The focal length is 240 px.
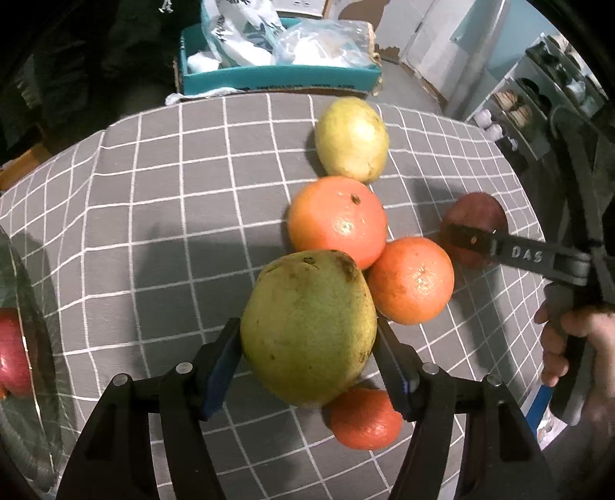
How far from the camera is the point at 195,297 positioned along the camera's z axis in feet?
0.444

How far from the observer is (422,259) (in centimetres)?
13.5

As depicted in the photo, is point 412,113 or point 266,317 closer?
point 266,317

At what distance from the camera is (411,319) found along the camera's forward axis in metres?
0.139

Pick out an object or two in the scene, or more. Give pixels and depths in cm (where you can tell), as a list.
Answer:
- green pear (307, 327): 7.8 cm
- glass bowl (42, 388)
- small tangerine (364, 421): 10.5 cm

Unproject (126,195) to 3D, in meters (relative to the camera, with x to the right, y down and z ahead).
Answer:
(-0.133, -0.047, 0.133)

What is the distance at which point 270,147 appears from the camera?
184 mm

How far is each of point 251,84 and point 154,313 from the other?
0.330 meters

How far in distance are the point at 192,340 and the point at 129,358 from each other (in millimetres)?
44

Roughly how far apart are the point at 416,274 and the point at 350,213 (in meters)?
0.055

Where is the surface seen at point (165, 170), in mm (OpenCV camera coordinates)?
(-109, -70, 151)

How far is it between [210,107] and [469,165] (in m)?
0.341

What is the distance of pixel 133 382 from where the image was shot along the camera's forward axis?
0.063 metres

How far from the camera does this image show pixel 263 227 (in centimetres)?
16.7

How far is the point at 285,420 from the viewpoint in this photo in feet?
0.413

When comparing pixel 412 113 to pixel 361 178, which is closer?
pixel 361 178

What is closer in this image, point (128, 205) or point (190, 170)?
point (128, 205)

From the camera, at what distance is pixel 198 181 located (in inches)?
6.26
